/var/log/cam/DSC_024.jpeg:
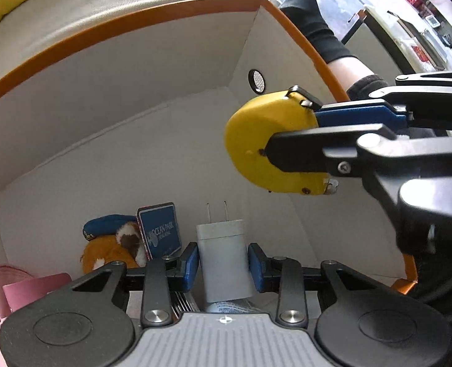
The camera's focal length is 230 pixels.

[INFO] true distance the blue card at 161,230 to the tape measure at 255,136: 8.9 centimeters.
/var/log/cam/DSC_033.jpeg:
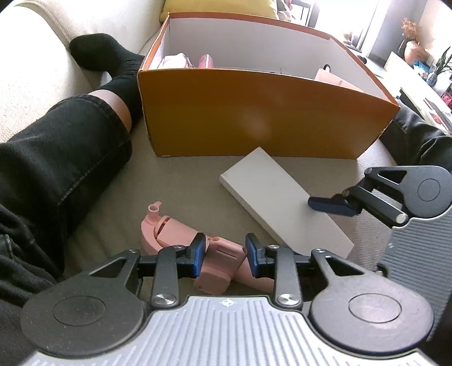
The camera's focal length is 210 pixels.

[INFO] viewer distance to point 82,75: 28.4 centimeters.
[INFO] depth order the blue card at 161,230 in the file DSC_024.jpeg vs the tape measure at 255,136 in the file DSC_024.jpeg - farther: The blue card.
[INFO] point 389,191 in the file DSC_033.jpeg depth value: 11.9 centimeters.
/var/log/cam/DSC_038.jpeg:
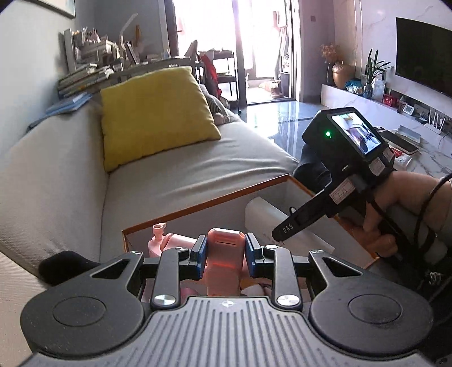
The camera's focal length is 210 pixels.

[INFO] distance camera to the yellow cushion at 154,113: 74.6 centimeters.
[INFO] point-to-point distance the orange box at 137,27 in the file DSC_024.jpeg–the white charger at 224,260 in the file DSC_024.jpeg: 14.8 centimeters.
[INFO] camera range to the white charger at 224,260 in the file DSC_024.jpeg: 13.1 centimeters.
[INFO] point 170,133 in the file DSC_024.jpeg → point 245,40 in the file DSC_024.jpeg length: 10.6 centimeters.
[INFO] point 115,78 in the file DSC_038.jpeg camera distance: 87.5 centimeters.
